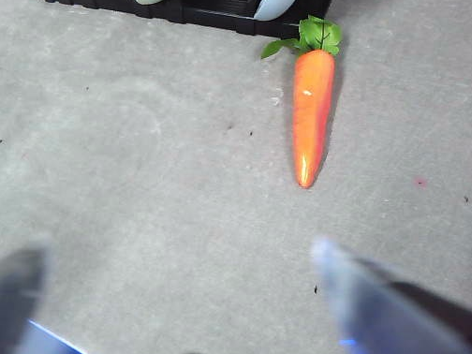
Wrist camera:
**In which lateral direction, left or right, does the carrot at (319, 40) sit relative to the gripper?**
Confirmed: right.

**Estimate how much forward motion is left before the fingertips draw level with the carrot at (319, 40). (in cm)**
Approx. 33.4 cm.

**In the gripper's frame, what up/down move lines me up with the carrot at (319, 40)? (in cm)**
You'd move 3.6 cm up.

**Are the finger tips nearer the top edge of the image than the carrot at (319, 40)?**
No.

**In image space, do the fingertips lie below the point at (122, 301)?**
No.

